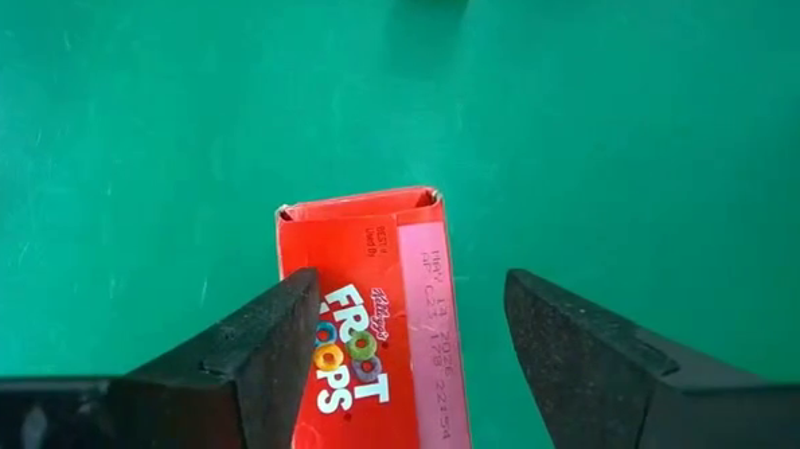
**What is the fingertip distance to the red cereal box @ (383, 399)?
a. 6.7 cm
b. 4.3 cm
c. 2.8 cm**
c. 2.8 cm

